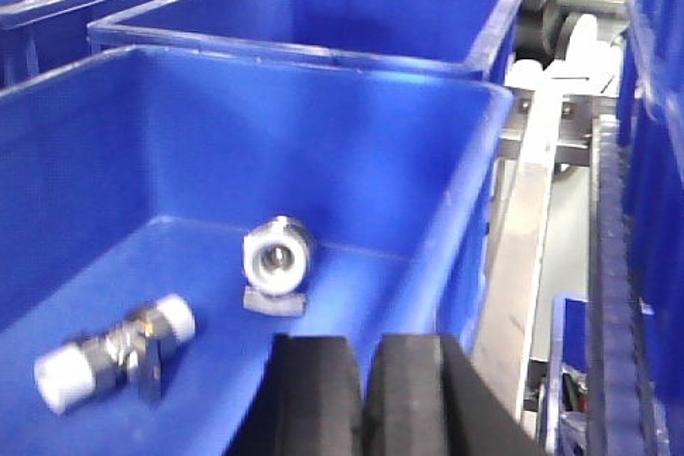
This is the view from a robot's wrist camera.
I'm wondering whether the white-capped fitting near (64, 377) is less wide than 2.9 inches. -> Yes
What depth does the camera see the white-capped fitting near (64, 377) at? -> Depth: 16.2 inches.
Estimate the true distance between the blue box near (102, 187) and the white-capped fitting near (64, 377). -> That's roughly 7.3 inches.
